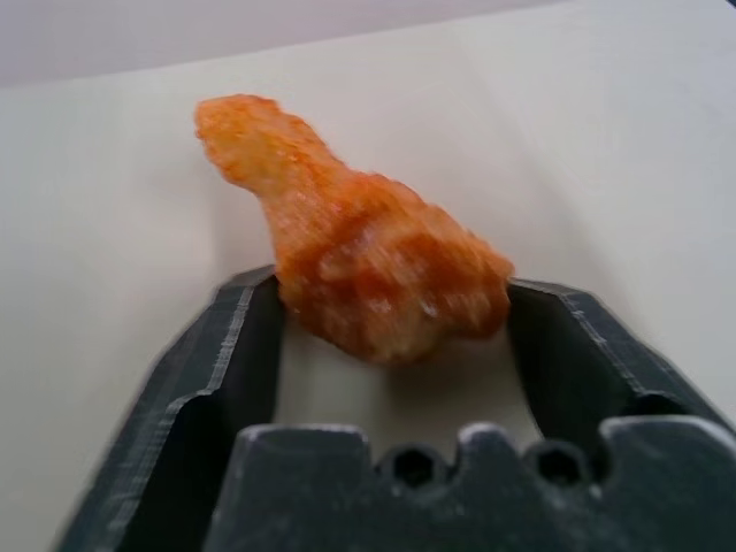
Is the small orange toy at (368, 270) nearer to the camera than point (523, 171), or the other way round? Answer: The small orange toy at (368, 270).
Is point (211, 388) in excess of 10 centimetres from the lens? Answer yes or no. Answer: No.
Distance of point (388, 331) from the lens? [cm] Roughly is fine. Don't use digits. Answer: Eight centimetres.
